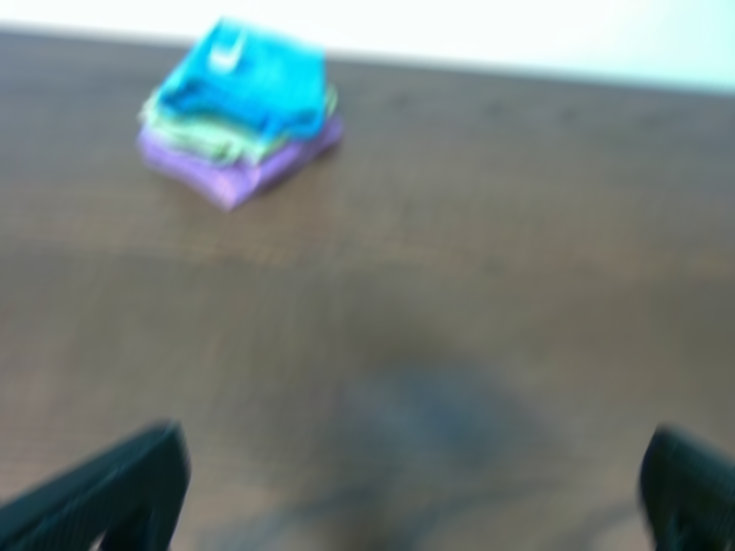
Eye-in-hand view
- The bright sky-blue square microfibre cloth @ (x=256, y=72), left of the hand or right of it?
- left
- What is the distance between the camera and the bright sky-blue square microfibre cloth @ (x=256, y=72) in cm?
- ~42.5 cm
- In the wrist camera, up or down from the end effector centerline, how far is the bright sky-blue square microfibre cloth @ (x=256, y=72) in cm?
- up by 4.3 cm
